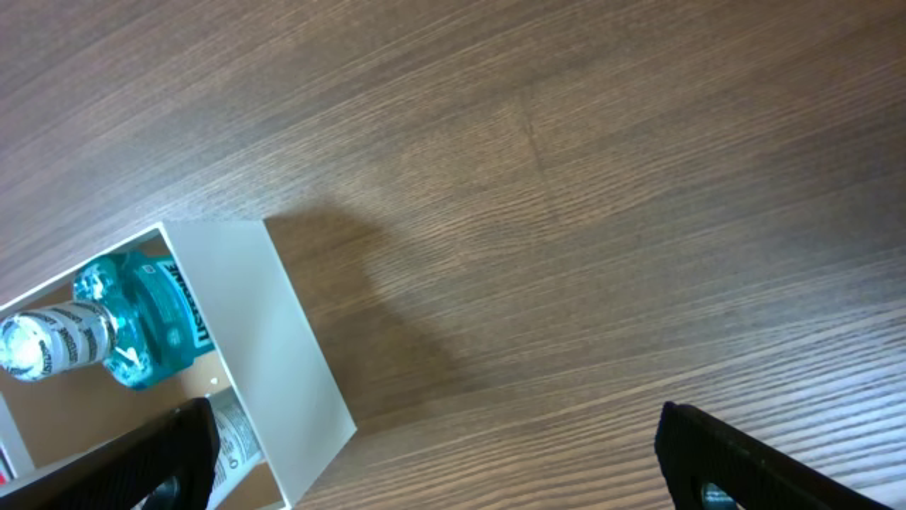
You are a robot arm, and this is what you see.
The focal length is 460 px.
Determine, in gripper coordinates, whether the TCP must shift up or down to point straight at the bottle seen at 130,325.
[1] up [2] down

[2]

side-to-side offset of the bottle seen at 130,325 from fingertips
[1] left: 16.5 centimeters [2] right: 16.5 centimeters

[1]

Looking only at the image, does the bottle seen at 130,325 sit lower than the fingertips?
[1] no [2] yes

[1]

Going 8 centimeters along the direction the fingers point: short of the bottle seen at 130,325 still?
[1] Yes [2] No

[1]

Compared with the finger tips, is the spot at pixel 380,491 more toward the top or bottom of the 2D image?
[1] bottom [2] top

[1]

